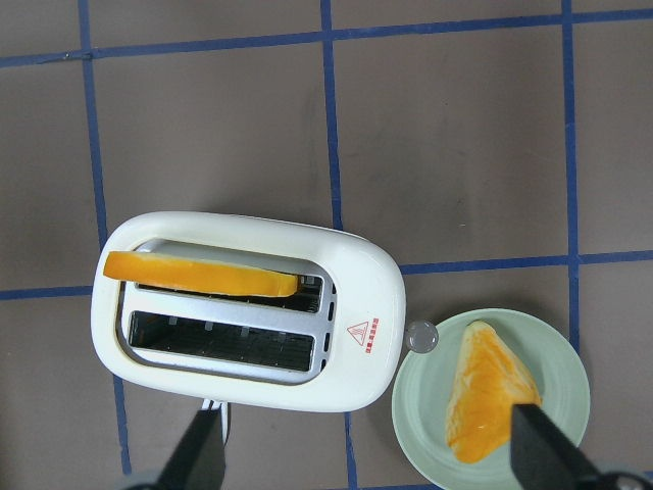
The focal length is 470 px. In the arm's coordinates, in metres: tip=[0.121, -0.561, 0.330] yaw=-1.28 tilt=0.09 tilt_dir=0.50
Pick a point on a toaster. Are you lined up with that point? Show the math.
Toaster: at (316, 349)
Where the gripper would land: (351, 322)
Error right in the picture ≈ -0.025 m
Error up in the picture ≈ -0.020 m
Picture right, in the arm's axes = (cos(yaw), sin(yaw)) = (cos(-1.28), sin(-1.28)) = (0.287, -0.958)
Picture up, in the arm's axes = (-sin(yaw), cos(yaw)) = (0.958, 0.287)
Move = error right × picture right + error up × picture up = -0.025 × (0.287, -0.958) + (-0.020) × (0.958, 0.287) = (-0.026, 0.018) m
Goal = tip + move = (0.121, -0.561) + (-0.026, 0.018) = (0.095, -0.543) m
Length of the move = √((-0.026)² + 0.018²) = 0.032 m
Lined up (within 0.02 m)? 0.032 ≥ 0.02, so no
